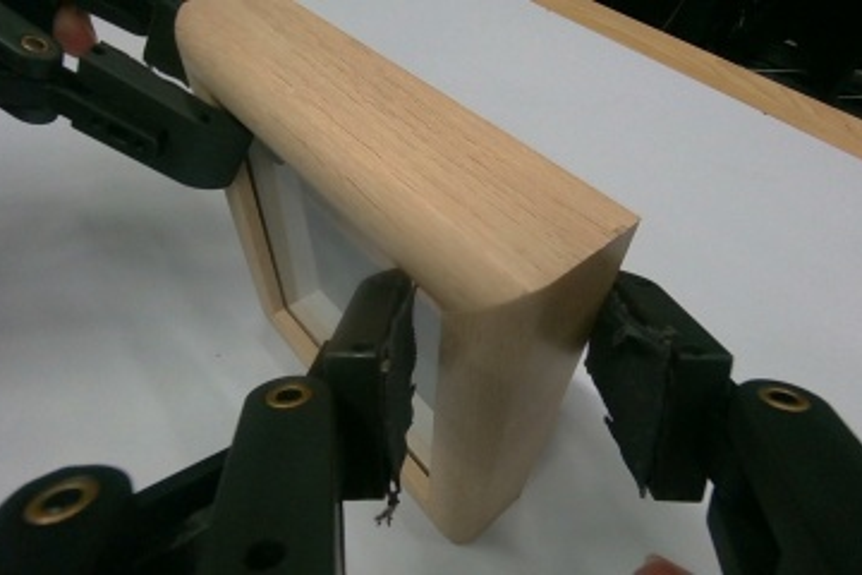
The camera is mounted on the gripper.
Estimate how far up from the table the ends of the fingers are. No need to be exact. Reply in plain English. The drop is 8 cm.
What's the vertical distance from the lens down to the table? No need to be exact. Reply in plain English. The camera is at 17 cm.
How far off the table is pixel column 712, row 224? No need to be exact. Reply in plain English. Its height is 0 cm.
